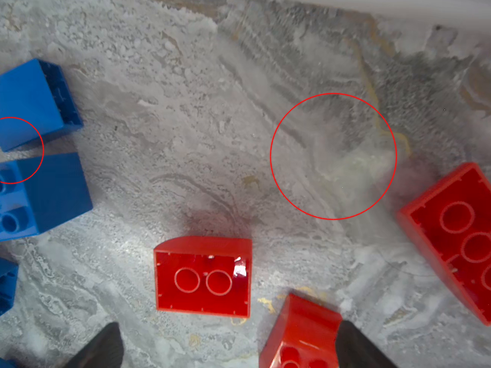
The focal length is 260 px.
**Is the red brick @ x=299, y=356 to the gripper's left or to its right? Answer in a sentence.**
In this image, the red brick @ x=299, y=356 sits on the gripper's right.

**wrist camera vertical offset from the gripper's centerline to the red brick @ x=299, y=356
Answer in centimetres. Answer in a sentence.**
Seen from the wrist camera, the red brick @ x=299, y=356 sits off the gripper axis vertically, at 4.4 cm down.

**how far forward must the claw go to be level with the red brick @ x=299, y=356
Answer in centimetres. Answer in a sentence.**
Along where the gripper points, the separation between its tips and the red brick @ x=299, y=356 is 2.0 cm.

